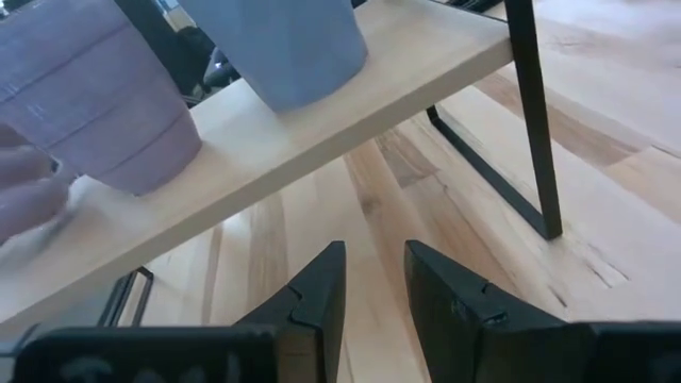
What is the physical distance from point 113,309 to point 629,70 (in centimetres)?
61.3

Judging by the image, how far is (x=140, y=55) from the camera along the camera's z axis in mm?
194

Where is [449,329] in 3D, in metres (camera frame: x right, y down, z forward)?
(0.023, 0.028, 0.072)

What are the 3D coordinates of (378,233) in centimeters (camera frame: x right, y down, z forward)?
(3.3, 3.5, 31.0)

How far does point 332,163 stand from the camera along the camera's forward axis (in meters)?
0.428

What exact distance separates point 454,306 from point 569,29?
0.457 metres

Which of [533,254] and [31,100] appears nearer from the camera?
[31,100]

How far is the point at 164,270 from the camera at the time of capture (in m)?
0.436

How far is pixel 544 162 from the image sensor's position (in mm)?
188

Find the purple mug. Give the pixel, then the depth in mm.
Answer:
(101, 112), 180 mm

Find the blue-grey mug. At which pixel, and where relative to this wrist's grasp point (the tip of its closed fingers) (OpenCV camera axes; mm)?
(287, 43), offset (-38, -96, 66)

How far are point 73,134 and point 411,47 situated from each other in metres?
0.187

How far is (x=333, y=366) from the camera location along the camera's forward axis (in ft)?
0.252

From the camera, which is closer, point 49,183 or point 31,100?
point 31,100

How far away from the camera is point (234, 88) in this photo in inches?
12.15

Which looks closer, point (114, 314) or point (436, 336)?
point (436, 336)

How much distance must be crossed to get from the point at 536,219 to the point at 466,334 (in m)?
0.214

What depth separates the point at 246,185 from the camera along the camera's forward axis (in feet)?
0.563

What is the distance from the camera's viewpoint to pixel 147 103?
0.639 ft
